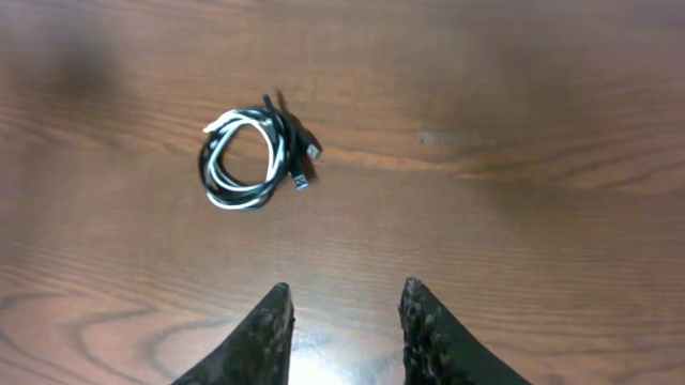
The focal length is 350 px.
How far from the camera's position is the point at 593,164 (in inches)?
13.99

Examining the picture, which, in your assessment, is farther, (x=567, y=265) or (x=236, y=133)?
(x=236, y=133)

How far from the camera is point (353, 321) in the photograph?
1.152 ft

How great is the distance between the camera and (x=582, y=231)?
1.123ft

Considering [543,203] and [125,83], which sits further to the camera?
[125,83]

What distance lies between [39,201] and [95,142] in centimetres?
10.0

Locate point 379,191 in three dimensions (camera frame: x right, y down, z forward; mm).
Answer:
(44, 1, 378)

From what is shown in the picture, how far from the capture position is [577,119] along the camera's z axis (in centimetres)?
36.8

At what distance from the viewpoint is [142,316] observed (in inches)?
15.02

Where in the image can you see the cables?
(252, 158)

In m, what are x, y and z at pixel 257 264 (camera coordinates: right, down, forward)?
(-0.089, 0.080, 0.377)

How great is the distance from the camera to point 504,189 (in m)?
0.361

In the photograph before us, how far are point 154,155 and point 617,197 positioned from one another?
0.515m

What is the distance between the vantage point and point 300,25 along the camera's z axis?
0.441 m

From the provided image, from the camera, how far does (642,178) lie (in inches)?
13.63

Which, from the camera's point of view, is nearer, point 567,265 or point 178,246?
point 567,265

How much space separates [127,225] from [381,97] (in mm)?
334

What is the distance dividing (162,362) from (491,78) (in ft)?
1.564
